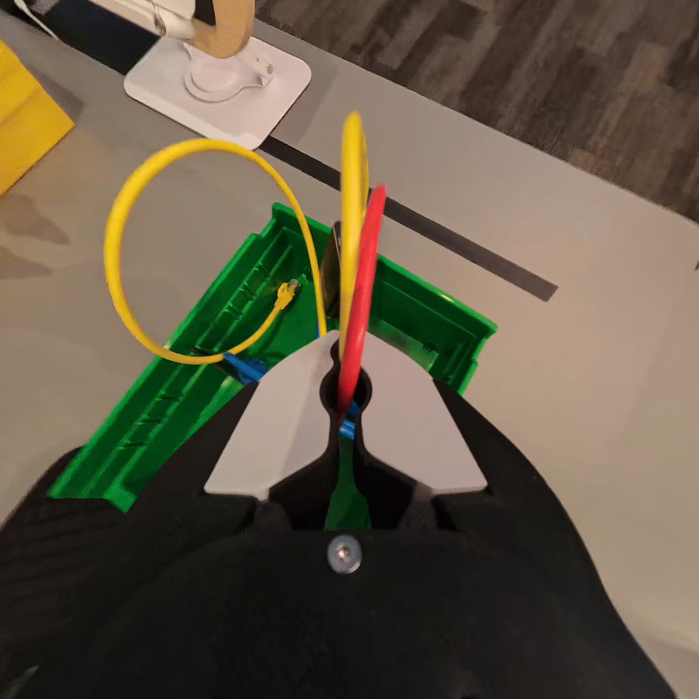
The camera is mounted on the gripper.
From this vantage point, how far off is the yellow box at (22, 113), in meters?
Around 0.347 meters.
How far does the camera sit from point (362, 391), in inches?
3.9 inches, roughly.
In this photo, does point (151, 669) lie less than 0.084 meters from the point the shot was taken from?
Yes.
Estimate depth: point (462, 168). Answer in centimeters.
36.9 centimeters, roughly.
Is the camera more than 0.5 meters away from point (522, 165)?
No.
